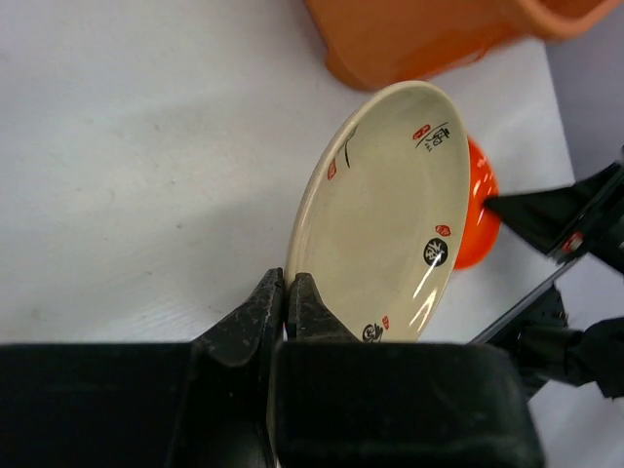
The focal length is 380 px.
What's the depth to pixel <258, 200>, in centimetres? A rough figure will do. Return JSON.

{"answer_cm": 30}

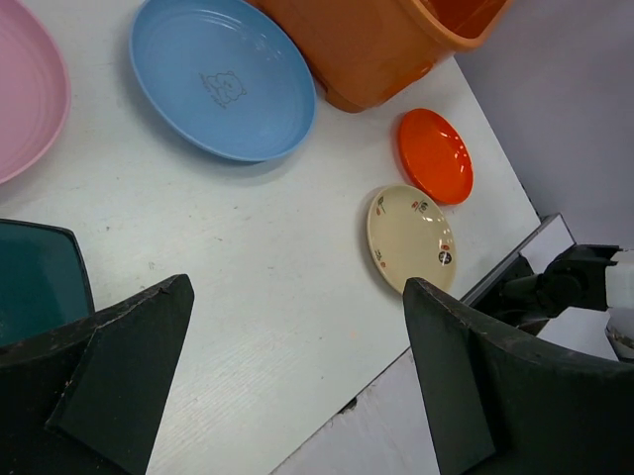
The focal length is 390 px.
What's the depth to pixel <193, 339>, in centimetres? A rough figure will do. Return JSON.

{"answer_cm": 33}

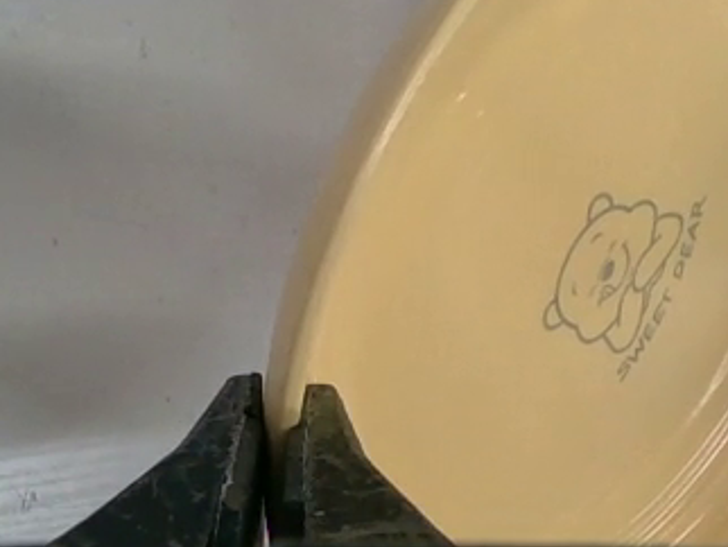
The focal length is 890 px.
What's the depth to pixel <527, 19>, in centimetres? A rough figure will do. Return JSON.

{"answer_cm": 15}

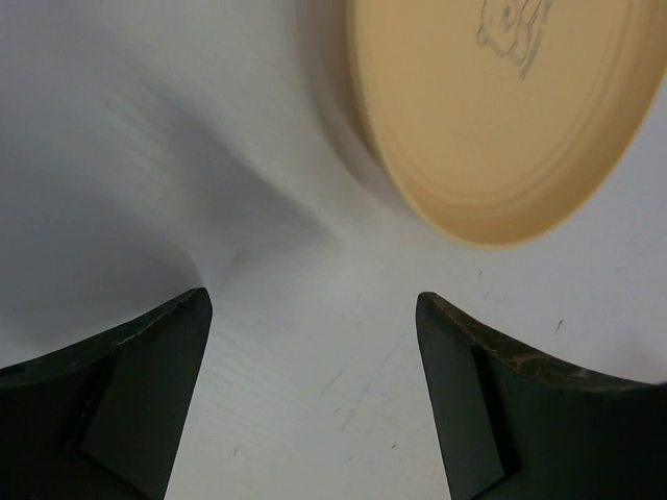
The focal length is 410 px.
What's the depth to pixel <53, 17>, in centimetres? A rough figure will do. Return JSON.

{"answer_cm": 11}

